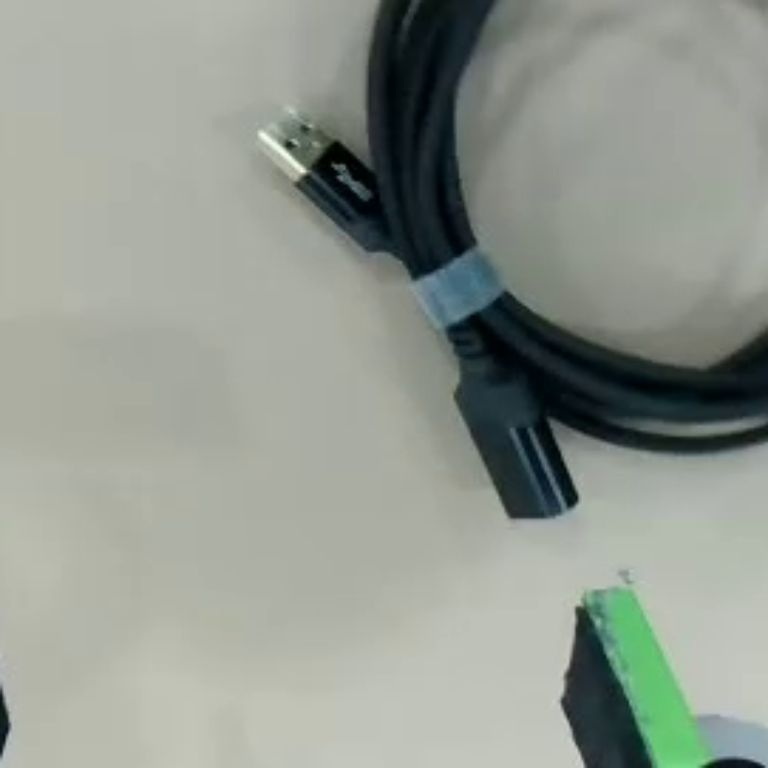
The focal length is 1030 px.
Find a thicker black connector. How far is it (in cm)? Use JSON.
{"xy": [505, 420], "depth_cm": 20.3}
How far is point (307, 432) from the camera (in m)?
0.225
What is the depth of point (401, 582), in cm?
22.9
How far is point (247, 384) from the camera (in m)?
0.225
